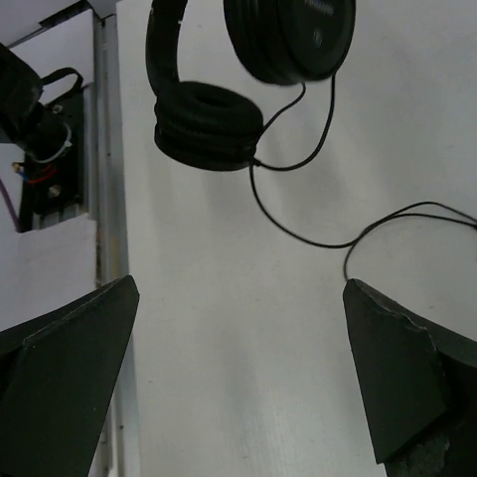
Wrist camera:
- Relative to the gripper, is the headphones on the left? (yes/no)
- No
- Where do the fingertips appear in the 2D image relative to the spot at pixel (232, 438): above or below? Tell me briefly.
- In the 2D image, the fingertips are above the spot at pixel (232, 438).
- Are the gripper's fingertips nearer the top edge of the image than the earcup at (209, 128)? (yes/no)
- No.
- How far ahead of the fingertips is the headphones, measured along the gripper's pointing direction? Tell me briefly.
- It's 101 mm.
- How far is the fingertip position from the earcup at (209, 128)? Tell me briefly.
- The gap is 113 mm.
